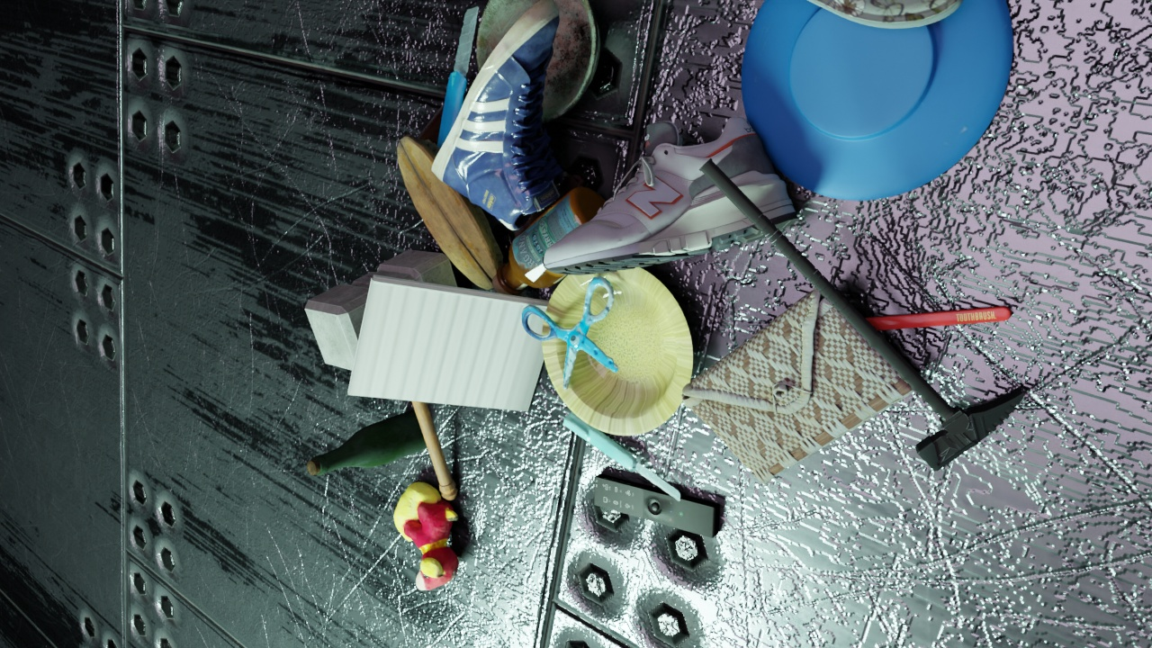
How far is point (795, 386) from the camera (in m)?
0.730
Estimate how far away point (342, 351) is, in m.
0.969
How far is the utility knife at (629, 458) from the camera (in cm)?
90.5
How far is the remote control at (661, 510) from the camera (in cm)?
89.6
